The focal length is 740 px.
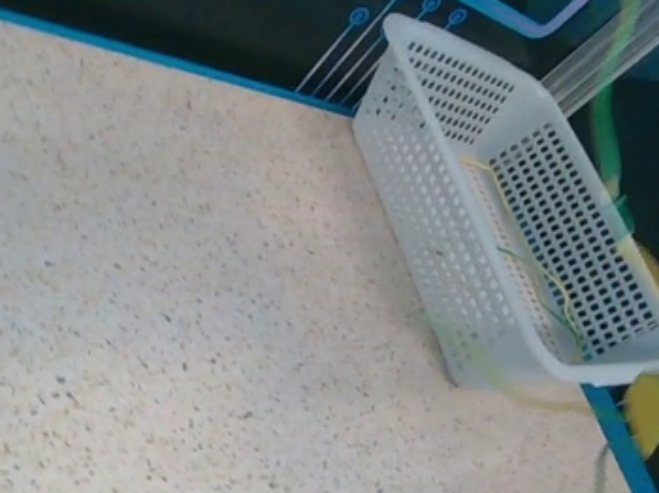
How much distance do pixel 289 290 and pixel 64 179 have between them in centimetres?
15.9

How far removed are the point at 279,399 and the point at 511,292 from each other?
0.17 meters

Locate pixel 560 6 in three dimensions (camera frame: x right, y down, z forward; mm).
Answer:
(222, -231, 697)

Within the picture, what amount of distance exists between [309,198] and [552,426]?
29.1cm

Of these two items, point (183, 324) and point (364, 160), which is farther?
point (364, 160)

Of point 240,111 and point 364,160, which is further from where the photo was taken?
point 364,160

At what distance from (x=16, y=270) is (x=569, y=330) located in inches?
19.89

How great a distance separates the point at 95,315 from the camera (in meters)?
0.42

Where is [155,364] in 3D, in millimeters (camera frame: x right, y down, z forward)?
(-97, 67, 421)

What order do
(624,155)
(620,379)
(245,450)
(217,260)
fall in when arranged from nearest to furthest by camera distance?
(245,450), (217,260), (620,379), (624,155)

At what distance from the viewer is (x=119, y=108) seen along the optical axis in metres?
0.52

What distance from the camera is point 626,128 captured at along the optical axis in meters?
0.75

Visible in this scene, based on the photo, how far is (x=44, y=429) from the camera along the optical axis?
1.189 ft

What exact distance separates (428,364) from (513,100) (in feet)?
1.10

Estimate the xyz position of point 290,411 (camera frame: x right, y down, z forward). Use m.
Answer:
(-0.023, 0.103, 0.460)

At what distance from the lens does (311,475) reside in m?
0.44

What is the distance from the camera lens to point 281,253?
537 mm

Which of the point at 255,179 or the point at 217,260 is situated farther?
the point at 255,179

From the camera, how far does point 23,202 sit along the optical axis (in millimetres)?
430

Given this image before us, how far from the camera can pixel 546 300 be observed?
0.72 metres

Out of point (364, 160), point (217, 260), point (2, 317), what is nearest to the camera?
point (2, 317)

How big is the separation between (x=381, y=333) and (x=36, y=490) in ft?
0.91

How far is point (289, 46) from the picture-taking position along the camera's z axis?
2.101 ft
